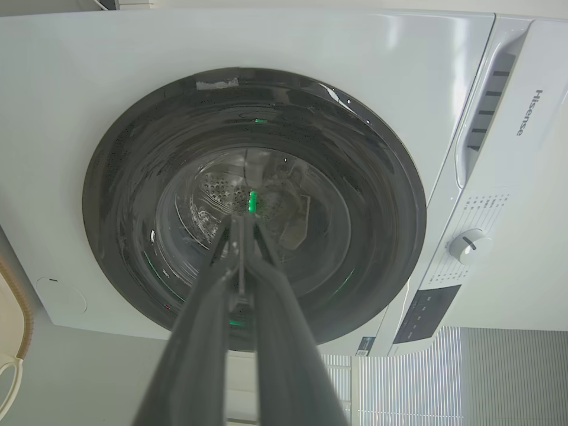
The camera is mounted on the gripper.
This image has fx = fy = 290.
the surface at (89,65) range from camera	32.0 cm.
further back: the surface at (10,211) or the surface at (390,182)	The surface at (10,211).
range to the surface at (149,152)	35.5 cm.
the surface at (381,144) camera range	35.0 cm.
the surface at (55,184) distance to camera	41.1 cm.
